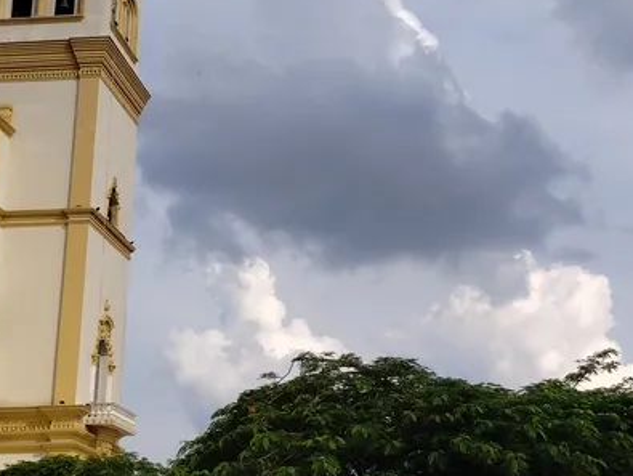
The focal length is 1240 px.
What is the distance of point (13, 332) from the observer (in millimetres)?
39923

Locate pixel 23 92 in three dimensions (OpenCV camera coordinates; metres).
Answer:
(-9.85, -4.93, 42.25)

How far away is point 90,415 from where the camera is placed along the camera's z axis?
39209 millimetres

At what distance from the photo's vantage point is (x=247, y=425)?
102 feet

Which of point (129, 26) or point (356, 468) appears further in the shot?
point (129, 26)

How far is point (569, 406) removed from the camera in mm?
28564

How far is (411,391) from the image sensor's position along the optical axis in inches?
1198

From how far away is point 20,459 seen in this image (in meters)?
38.1

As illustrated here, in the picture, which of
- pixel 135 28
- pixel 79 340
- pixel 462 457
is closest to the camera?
pixel 462 457

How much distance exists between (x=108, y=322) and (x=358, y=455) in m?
15.3

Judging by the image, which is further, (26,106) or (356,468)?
(26,106)

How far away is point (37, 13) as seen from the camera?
43.0 metres

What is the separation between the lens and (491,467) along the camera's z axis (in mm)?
26697

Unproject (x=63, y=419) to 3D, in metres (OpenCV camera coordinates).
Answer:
(-7.62, 5.44, 38.40)

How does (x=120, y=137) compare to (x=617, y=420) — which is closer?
(x=617, y=420)

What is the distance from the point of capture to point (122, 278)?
43.4m

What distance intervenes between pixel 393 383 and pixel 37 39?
60.7ft

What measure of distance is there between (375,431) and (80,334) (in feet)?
45.3

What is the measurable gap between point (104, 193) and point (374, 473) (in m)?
17.2

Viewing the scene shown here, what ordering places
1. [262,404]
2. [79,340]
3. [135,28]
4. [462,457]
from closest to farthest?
[462,457], [262,404], [79,340], [135,28]

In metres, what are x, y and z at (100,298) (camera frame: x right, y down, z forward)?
(-7.02, 1.96, 41.09)

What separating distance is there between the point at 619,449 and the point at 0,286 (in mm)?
21180

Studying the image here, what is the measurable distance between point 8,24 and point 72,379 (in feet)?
41.8
